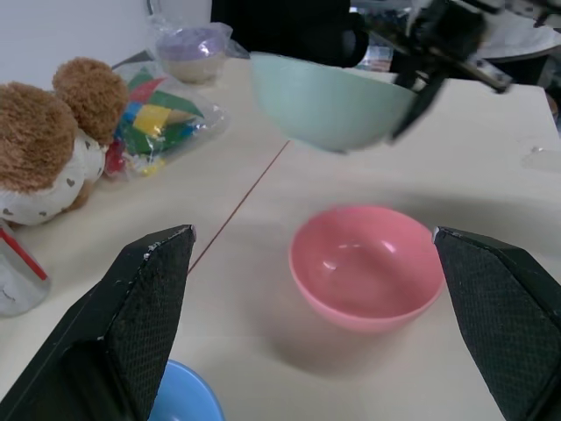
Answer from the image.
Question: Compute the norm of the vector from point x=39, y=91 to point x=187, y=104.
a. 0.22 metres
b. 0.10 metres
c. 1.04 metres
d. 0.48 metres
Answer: a

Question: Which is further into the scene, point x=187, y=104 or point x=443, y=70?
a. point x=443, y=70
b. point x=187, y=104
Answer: b

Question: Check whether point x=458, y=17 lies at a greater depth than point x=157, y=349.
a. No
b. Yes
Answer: b

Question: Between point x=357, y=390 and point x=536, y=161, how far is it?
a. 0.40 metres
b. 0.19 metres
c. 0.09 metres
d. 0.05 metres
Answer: a

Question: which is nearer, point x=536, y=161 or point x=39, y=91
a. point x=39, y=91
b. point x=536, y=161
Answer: a

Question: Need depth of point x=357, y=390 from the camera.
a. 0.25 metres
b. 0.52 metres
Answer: a

